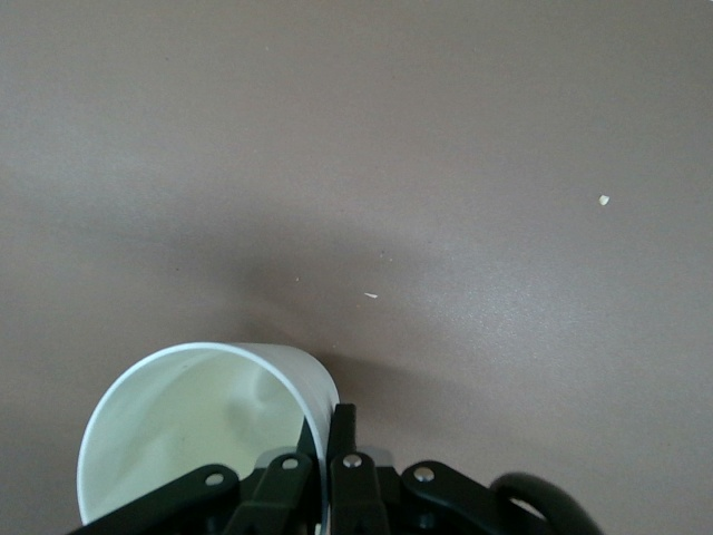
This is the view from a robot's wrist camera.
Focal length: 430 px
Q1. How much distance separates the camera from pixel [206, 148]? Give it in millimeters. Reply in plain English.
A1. Somewhere near 227 mm.

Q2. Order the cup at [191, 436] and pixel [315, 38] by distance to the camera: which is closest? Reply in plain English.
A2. Should be the cup at [191, 436].

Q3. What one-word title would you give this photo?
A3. Grip

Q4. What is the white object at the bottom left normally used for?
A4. Holding drinks

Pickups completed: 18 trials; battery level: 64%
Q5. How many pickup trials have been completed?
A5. 18 trials

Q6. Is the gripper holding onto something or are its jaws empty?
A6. The gripper is holding onto something, with its jaws pinching a rim.

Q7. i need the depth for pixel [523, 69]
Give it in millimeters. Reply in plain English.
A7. Depth: 219 mm.

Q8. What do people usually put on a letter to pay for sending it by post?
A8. A postage stamp

